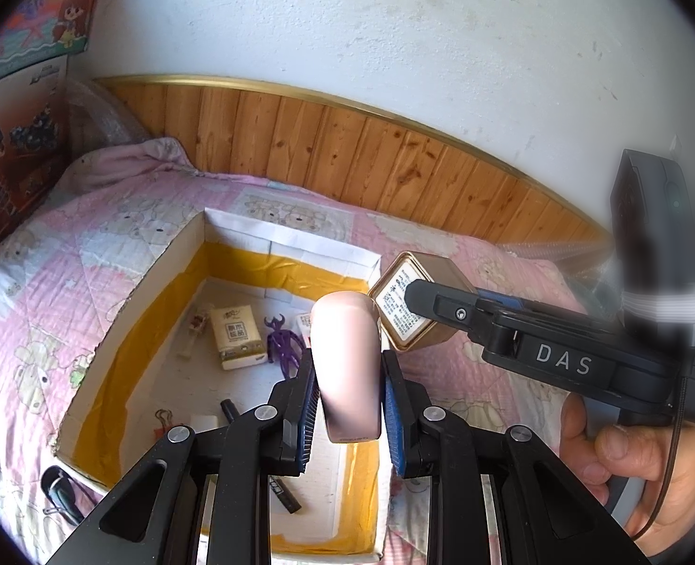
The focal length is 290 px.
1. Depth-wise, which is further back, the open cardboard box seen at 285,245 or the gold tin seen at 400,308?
The open cardboard box.
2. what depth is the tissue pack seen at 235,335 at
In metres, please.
Approx. 0.310 metres.
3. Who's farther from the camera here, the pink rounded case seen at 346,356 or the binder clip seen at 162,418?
The binder clip.
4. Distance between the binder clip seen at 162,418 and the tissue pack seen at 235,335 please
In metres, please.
Approx. 0.129 metres.
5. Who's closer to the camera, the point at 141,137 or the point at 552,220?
The point at 141,137.
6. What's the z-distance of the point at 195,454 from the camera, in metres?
Approx. 0.062 metres.
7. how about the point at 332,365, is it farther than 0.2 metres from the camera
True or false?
False.
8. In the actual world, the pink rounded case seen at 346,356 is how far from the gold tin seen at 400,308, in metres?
Approx. 0.081 metres.
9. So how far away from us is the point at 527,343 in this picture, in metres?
Approx. 0.084 metres.
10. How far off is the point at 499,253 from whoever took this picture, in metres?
Approx. 0.731 metres.
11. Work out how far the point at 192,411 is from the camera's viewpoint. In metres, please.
Approx. 0.255 metres.
